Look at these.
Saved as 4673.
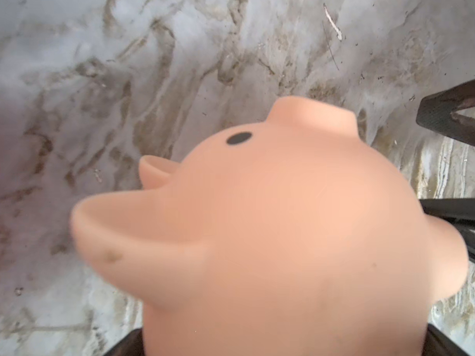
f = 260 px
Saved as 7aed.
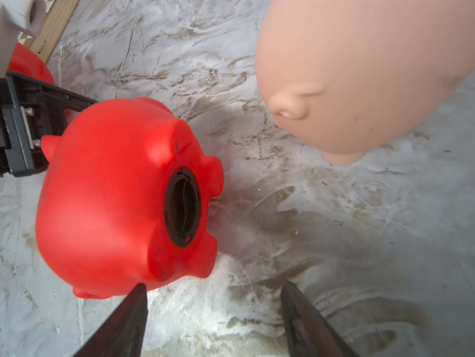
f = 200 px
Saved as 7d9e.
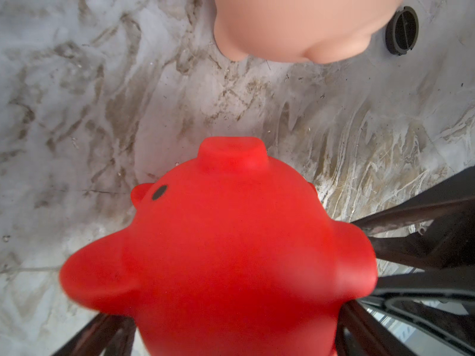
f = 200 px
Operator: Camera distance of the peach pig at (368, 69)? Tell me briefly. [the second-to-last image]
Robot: Close to 8.4 centimeters.
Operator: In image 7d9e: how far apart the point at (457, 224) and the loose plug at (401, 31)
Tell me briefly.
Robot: I get 16.9 centimeters.
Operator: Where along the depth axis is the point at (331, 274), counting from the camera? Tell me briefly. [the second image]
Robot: Its depth is about 14.0 centimeters.
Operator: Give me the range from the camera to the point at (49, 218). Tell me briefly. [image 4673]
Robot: It's roughly 14.1 centimeters from the lens.
